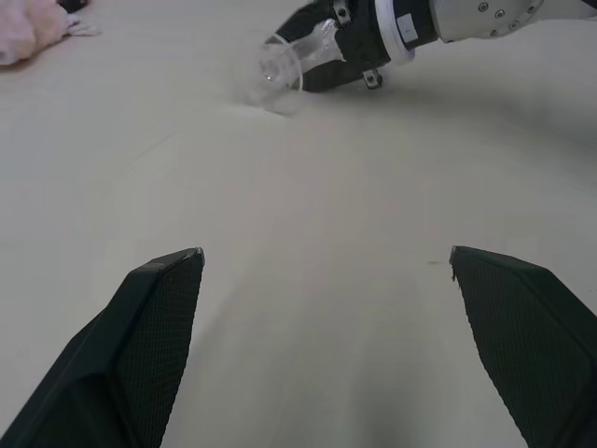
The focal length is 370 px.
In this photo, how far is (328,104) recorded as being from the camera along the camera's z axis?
32.8 centimetres

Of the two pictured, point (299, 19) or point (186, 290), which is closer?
point (186, 290)

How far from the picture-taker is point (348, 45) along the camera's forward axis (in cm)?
28.1

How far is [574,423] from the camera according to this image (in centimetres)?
6.0

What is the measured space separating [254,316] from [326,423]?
5.8 centimetres

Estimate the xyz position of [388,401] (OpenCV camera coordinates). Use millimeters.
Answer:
(37, 71, 149)

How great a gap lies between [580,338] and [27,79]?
19.10 inches

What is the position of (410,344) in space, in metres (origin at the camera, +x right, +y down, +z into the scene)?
(0.049, 0.052, 0.160)

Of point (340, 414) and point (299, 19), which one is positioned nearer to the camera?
point (340, 414)

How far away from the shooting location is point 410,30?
0.264m

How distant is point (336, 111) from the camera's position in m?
0.320

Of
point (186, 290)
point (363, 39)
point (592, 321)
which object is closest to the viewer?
point (592, 321)

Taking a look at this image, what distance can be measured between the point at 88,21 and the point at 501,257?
60.2cm

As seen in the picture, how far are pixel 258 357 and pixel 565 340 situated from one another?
0.408ft

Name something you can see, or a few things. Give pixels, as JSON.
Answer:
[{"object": "wine glass", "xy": [284, 70]}]

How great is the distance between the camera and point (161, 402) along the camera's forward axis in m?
0.072

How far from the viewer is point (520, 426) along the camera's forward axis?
0.240 feet

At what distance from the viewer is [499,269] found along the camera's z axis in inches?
3.20
